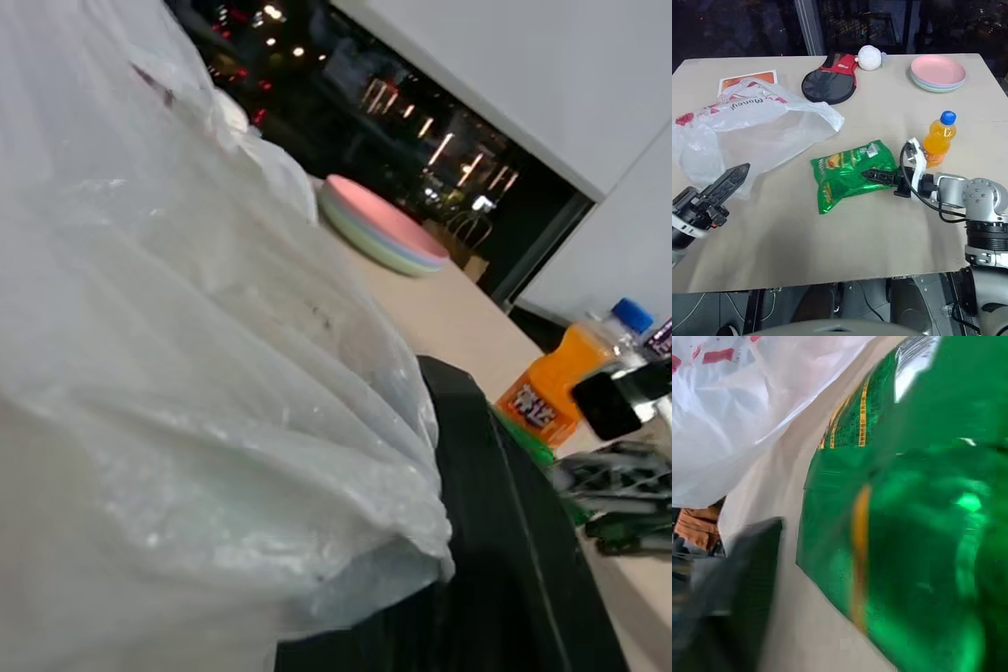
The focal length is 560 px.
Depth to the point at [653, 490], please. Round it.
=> roughly 31cm
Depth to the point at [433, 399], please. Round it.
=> roughly 7cm
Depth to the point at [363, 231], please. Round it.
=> roughly 66cm
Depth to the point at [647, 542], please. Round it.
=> roughly 31cm
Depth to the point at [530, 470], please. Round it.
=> roughly 6cm
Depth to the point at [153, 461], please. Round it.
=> roughly 6cm
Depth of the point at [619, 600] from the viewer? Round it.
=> roughly 37cm
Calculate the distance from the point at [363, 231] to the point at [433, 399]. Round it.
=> roughly 61cm
